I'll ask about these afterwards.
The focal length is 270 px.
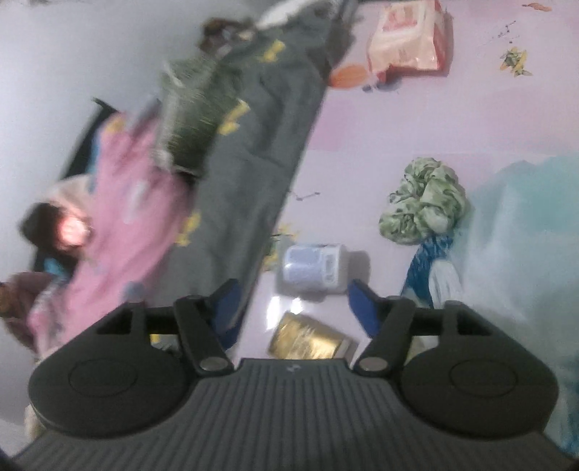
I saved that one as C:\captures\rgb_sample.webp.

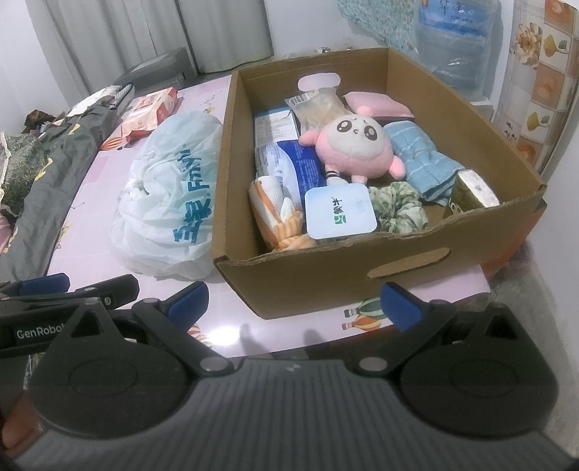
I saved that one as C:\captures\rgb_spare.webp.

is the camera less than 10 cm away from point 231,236 no
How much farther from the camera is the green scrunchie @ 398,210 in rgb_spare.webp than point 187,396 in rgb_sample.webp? 23.1 cm
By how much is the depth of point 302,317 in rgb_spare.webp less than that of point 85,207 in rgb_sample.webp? 70.4 cm
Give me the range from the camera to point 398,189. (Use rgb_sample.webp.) approx. 25.9 cm
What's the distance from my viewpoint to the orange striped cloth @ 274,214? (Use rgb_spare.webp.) approx. 26.3 cm
